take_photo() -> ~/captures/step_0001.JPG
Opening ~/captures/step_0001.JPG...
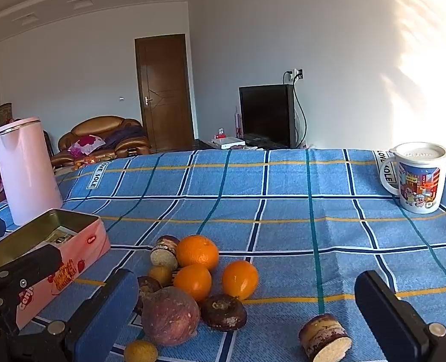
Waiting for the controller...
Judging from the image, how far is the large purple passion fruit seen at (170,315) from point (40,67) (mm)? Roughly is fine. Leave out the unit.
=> 4790
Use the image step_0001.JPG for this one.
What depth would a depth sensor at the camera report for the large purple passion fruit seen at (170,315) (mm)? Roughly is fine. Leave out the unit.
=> 171
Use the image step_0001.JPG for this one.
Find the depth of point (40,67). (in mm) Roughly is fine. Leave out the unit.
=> 3286
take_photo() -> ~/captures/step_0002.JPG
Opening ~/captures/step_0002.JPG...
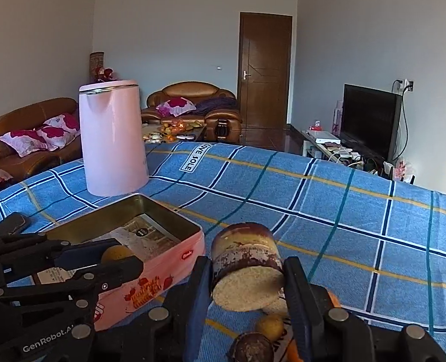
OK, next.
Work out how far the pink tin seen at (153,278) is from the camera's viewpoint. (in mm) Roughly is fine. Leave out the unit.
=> 247
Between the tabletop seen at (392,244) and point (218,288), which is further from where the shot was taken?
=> tabletop seen at (392,244)
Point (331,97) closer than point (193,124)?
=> Yes.
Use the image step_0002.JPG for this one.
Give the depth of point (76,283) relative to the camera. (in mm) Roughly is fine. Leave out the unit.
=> 130
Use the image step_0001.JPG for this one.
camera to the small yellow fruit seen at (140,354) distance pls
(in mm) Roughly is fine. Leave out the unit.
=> 159
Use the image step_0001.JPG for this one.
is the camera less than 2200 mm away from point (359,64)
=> Yes.
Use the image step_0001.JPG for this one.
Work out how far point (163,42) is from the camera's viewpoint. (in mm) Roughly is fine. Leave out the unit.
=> 4013
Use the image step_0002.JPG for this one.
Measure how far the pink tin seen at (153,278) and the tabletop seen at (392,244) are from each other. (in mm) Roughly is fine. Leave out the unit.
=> 325
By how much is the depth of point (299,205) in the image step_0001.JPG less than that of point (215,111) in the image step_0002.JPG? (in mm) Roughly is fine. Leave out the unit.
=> 3007
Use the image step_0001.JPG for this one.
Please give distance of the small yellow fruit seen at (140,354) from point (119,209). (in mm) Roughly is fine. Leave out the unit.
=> 343
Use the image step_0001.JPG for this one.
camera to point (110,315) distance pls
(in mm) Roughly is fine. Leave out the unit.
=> 78
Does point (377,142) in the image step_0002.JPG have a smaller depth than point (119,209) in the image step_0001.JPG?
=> No.
